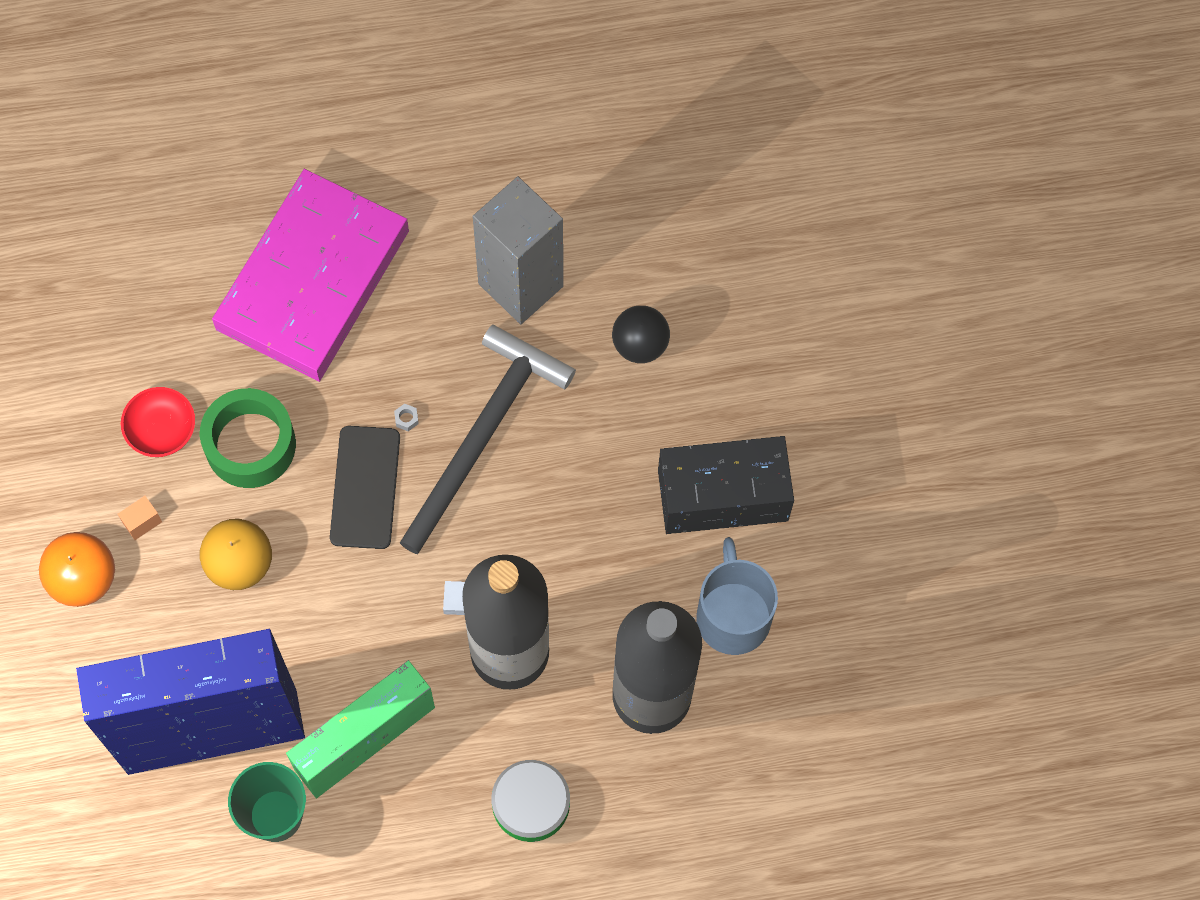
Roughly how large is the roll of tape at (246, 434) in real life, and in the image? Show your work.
Physical size ≈ 11.2 cm
Edges: (232, 391), (263, 485)
Size in the image = √((263 - 232)² + (485 - 391)²) = 99 px
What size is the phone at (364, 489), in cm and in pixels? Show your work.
Physical size ≈ 14.1 cm
Edges: (359, 547), (370, 427)
Size in the image = √((370 - 359)² + (547 - 427)²) = 121 px
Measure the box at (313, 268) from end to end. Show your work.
Physical size ≈ 21.9 cm
Edges: (263, 353), (357, 195)
Size in the image = √((357 - 263)² + (353 - 195)²) = 184 px
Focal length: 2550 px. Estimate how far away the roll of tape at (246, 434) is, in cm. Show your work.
Distance = focal length × physical size / size in the image = 2550 × 11.2 / 99 = 288.5 cm
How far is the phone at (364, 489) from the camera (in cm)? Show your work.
Distance = focal length × physical size / size in the image = 2550 × 14.1 / 121 = 297.1 cm
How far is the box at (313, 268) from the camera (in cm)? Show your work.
Distance = focal length × physical size / size in the image = 2550 × 21.9 / 184 = 303.5 cm
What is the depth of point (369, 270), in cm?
294.1
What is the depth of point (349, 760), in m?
2.741
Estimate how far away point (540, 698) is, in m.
2.821
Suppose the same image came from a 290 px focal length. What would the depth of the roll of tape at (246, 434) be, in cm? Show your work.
Distance = focal length × physical size / size in the image = 290 × 11.2 / 99 = 32.8 cm
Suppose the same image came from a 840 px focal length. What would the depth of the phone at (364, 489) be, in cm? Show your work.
Distance = focal length × physical size / size in the image = 840 × 14.1 / 121 = 97.9 cm
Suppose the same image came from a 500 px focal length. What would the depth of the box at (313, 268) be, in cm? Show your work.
Distance = focal length × physical size / size in the image = 500 × 21.9 / 184 = 59.5 cm
